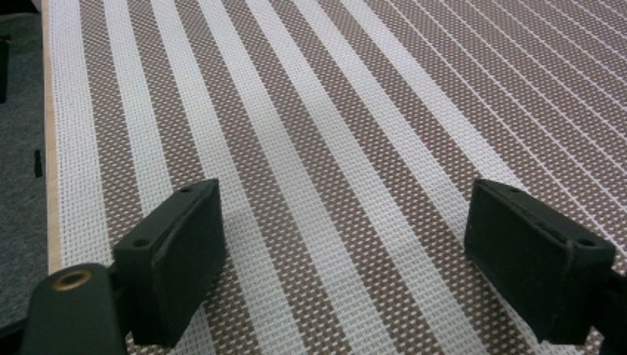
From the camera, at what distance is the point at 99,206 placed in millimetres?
105

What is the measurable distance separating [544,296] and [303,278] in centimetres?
5.8

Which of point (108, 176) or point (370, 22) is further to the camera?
point (370, 22)

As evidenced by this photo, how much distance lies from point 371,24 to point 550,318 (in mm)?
141

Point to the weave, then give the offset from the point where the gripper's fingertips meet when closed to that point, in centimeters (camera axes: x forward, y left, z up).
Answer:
[333, 148], offset (0.6, 0.3, 1.7)

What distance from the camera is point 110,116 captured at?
4.90 inches

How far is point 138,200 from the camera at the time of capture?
0.106 m

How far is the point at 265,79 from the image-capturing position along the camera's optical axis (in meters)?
0.136

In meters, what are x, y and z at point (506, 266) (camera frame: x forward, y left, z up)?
(0.074, -0.045, -0.021)

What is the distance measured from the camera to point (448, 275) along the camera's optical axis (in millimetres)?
96

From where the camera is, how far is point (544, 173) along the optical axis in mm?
114

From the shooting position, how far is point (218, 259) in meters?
0.093

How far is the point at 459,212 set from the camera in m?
0.106

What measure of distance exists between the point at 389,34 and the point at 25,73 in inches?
51.31

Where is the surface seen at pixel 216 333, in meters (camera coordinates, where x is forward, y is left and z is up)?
(0.087, 0.026, -0.043)

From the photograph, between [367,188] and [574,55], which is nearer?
[367,188]

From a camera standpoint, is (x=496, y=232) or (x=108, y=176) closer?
(x=496, y=232)

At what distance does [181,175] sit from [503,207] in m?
0.098
